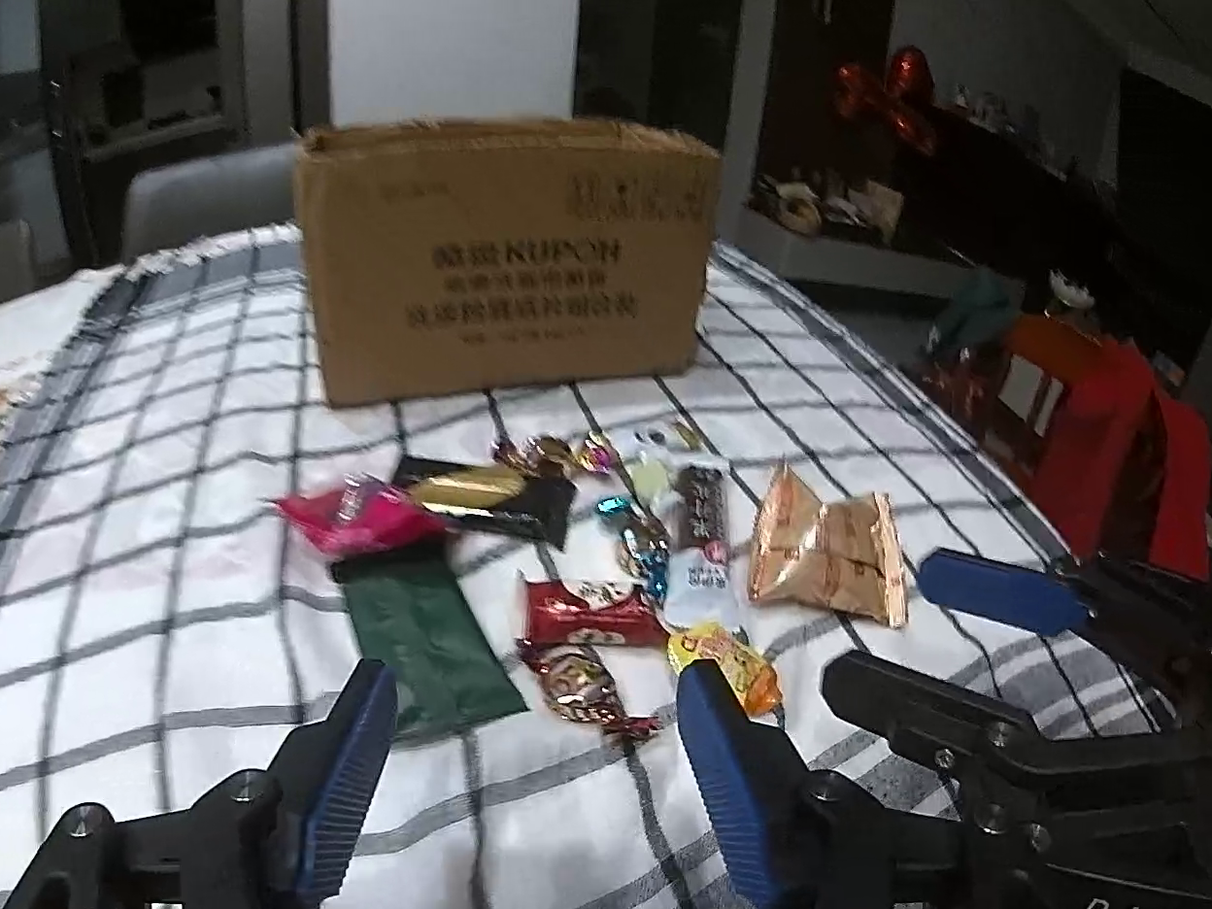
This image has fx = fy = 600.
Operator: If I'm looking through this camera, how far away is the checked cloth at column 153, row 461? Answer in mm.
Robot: Approximately 299 millimeters.
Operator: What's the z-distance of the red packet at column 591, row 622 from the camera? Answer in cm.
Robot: I'd estimate 21.8 centimeters.
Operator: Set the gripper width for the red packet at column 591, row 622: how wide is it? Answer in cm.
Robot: It's about 2.4 centimeters across.
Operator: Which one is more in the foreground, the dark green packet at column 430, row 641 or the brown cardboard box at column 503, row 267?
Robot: It's the dark green packet.
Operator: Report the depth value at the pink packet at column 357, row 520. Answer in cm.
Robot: Approximately 22.8 centimeters.
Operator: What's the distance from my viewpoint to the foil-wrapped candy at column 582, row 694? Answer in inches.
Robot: I'd say 8.1 inches.
